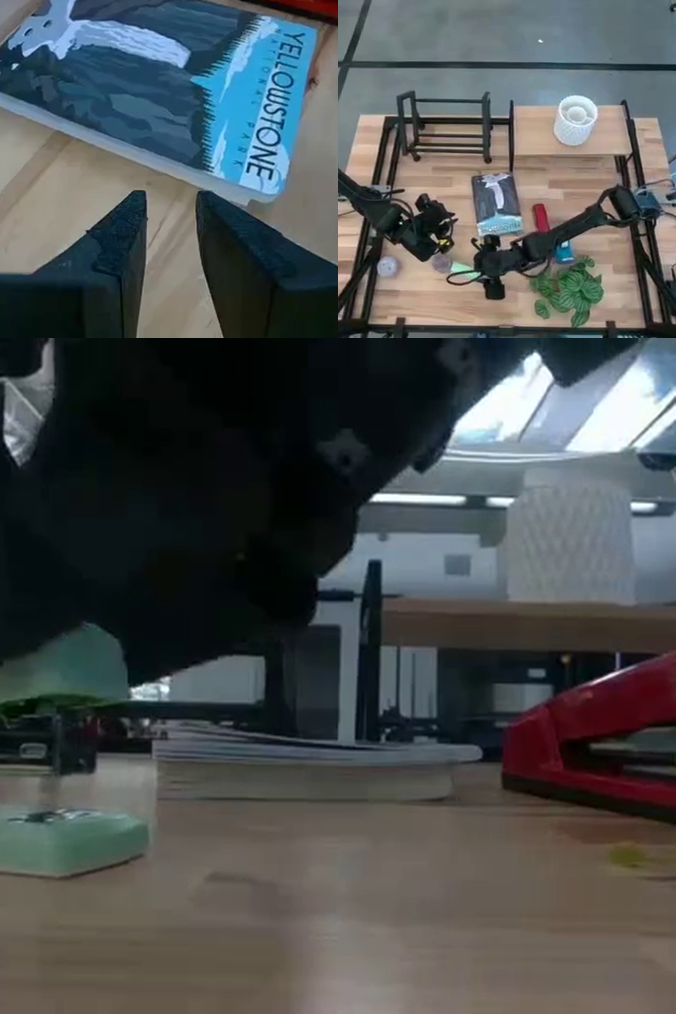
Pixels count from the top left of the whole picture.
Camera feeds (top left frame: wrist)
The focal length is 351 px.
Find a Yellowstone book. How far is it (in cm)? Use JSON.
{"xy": [148, 90], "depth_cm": 23.8}
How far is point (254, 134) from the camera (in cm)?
22.0
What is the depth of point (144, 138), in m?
0.217
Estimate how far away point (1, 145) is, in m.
0.250
